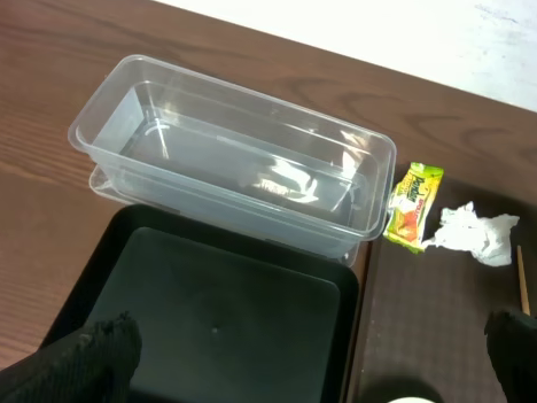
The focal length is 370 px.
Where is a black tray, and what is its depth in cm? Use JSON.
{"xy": [241, 304], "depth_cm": 40.2}
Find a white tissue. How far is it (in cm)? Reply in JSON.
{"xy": [473, 234], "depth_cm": 48.0}
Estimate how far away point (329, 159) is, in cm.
48.0
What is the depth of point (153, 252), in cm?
41.0
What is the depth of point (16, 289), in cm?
37.1
